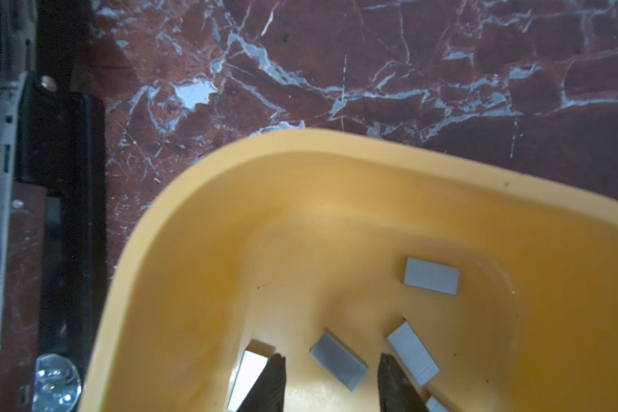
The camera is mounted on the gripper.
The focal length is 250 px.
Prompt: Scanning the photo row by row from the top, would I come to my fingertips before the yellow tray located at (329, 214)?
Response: Nope

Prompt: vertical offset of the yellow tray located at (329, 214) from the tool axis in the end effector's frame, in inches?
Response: Up: 1.4 inches

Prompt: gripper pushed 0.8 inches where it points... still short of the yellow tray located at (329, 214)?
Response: Yep

